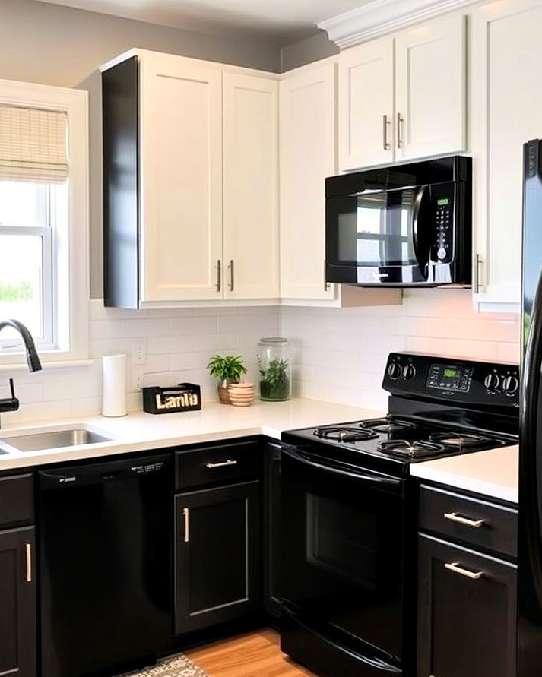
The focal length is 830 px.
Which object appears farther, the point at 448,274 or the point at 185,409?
the point at 185,409

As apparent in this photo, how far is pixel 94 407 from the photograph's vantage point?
3.52 m

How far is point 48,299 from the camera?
346cm

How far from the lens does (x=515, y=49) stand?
2641 millimetres

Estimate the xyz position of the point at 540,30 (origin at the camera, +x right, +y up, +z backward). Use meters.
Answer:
(0.83, 0.96, -2.56)

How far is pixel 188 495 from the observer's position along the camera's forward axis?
3.12 metres

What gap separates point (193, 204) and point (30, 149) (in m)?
0.68

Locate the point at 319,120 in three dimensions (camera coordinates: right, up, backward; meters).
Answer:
(0.20, 0.90, -3.42)

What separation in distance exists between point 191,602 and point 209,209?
1565mm

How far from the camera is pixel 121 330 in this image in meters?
3.59

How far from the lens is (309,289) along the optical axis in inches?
139

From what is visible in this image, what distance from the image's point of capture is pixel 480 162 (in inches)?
109

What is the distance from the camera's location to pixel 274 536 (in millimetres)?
3276

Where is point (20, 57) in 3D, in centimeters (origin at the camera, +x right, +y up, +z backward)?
(-99, 111, -327)

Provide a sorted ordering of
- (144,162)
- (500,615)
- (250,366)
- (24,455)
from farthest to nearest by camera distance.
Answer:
(250,366)
(144,162)
(24,455)
(500,615)

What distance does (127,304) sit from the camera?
3360 mm

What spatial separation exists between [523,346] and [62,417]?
7.25ft

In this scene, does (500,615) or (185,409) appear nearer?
(500,615)

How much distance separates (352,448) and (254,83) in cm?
168

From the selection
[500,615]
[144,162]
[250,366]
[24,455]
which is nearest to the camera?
[500,615]

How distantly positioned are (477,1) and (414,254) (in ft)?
2.89

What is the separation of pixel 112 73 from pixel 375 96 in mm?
1087
